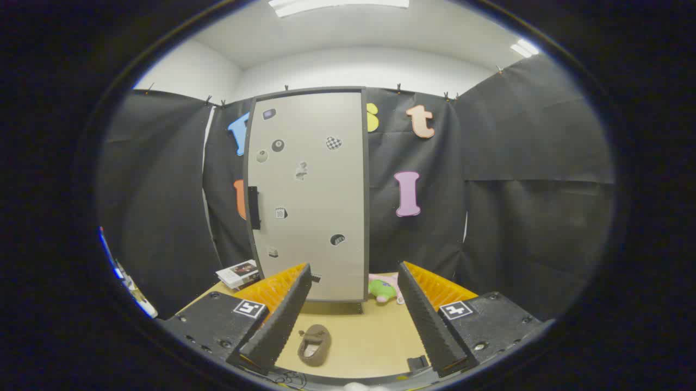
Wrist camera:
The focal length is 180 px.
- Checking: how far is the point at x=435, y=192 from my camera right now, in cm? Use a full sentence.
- The point at x=435, y=192 has a depth from the camera of 104.2 cm.
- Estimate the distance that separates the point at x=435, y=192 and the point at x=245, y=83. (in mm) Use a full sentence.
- The estimated distance from the point at x=245, y=83 to the point at x=435, y=192 is 2014 mm.
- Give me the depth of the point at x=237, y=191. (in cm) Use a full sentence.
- Measured from the camera, the point at x=237, y=191 is 103.7 cm away.
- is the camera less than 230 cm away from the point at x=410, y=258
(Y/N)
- Y.
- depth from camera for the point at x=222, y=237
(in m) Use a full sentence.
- The point at x=222, y=237 sits 1.017 m from the camera.
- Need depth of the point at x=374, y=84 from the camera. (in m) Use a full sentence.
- The point at x=374, y=84 appears at a camera distance of 1.050 m.
